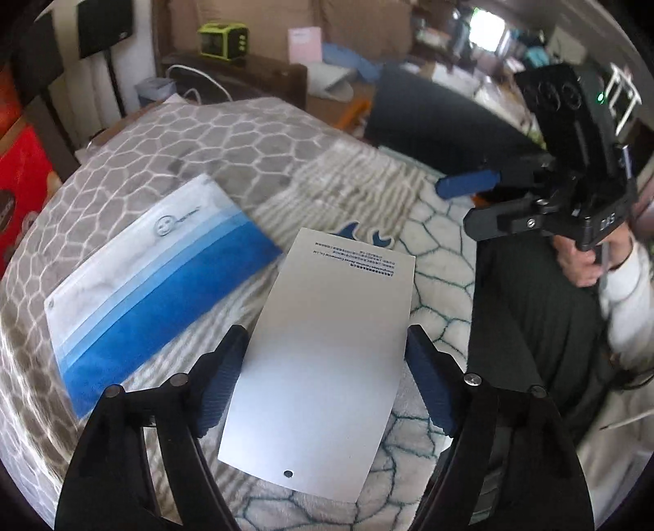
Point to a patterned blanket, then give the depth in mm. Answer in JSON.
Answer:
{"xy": [261, 150], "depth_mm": 199}

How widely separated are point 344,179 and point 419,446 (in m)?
0.190

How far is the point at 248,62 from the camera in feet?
1.252

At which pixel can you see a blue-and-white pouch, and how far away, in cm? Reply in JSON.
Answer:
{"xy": [151, 278], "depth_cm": 12.9}

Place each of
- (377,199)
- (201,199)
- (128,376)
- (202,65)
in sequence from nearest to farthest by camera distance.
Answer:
(128,376), (201,199), (377,199), (202,65)

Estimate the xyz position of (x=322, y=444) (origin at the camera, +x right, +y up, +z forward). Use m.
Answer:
(-0.001, -0.079, 0.089)

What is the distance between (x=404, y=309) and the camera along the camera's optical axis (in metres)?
0.122

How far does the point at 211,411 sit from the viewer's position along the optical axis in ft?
0.220

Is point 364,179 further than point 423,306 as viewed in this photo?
Yes

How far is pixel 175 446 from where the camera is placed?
0.136ft

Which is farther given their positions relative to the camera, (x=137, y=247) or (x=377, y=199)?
(x=377, y=199)

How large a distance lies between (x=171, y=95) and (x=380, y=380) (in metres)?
0.820

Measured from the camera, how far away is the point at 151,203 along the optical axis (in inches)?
6.18

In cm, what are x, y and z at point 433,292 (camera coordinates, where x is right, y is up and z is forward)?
(7.0, -1.9, 15.1)

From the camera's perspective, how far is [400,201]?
7.38 inches

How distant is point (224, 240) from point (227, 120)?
158mm

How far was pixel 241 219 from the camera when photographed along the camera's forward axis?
15.8 cm

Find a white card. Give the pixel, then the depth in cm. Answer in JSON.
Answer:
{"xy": [327, 360], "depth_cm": 10.8}

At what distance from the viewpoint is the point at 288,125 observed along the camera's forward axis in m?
0.231

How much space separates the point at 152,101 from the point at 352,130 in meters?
0.725
